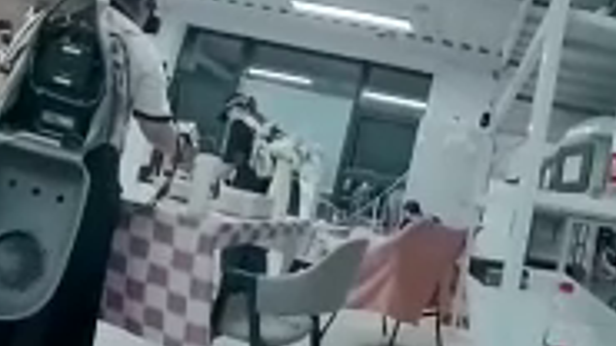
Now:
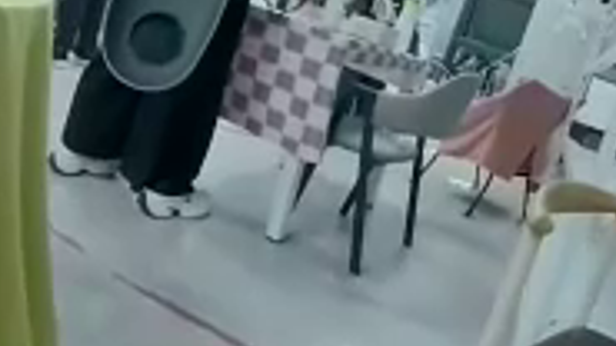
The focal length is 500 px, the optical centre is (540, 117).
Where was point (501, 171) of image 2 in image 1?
[407, 316]
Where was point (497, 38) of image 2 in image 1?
[385, 163]
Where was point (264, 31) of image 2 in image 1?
[131, 224]
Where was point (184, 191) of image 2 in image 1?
out of view
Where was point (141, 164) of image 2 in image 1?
out of view
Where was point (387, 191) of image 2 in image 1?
out of view
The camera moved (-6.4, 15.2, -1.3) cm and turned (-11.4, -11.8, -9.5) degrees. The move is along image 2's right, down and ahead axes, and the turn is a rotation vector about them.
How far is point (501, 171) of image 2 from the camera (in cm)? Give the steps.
Match in image 1: (407, 316)
Lens distortion: too large to triangulate
Depth ≈ 282.9 cm
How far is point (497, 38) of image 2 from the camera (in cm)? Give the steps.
Match in image 1: (385, 163)
Lens distortion: small
Corrected for the turn = (385, 163) rotated by (11.4, 11.8, 9.5) degrees = (495, 46)
Parallax in y = 46 - 38 = 8 px, too small to triangulate
Depth ≈ 493.4 cm
